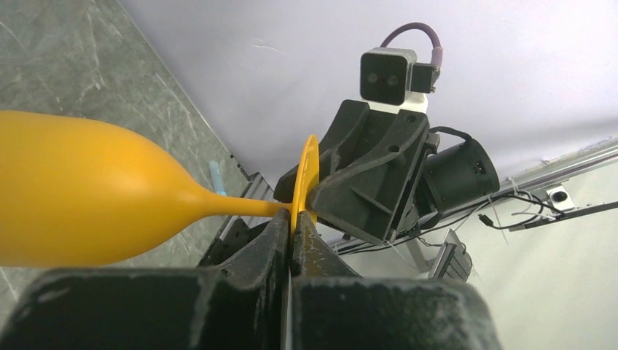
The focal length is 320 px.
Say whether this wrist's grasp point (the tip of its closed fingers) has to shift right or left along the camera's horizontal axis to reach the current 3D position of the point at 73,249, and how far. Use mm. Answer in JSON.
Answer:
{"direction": "left", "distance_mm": 79}

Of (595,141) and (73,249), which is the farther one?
(595,141)

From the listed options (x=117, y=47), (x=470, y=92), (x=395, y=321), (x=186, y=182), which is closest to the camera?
(x=395, y=321)

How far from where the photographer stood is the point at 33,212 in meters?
0.103

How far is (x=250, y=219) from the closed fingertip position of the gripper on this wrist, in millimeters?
578

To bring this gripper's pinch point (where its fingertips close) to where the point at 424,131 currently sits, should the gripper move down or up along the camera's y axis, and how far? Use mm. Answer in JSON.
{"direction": "up", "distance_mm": 49}

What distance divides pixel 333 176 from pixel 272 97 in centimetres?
58.1

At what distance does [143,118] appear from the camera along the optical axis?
1.818ft

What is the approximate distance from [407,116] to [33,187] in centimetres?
20.7

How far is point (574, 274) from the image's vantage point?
2.911 ft

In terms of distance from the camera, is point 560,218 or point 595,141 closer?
point 560,218

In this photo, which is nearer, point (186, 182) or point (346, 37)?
point (186, 182)

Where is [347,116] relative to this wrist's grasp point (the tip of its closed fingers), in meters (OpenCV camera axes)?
(0.037, -0.065, 0.099)

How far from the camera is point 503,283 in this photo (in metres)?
0.950

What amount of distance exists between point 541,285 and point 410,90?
983 millimetres

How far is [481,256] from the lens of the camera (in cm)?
92.2

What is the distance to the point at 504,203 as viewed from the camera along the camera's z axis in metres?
0.713

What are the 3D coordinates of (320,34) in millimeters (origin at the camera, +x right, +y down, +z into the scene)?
(25, -292, 643)

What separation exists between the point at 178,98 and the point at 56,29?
22.7 cm

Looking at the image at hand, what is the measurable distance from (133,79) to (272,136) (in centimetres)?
31.7

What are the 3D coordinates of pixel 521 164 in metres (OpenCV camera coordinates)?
(0.486, -0.029, 0.710)

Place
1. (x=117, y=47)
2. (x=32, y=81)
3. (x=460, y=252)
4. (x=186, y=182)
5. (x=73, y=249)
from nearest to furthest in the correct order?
(x=73, y=249) → (x=186, y=182) → (x=32, y=81) → (x=117, y=47) → (x=460, y=252)

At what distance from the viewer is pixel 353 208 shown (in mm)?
193

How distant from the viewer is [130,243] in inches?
4.86

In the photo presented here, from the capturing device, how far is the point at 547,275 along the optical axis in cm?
90.4

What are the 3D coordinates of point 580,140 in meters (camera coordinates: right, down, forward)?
(0.585, -0.079, 0.668)

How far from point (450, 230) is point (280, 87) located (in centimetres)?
49.7
